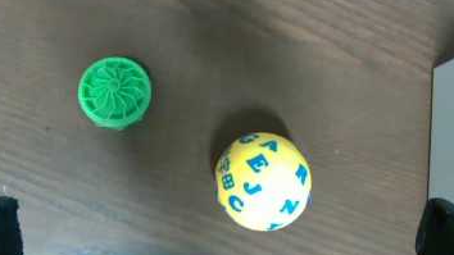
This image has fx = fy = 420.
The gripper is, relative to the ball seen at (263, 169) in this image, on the left.
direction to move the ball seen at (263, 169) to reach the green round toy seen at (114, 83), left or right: left
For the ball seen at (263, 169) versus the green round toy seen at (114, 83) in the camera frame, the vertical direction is down.
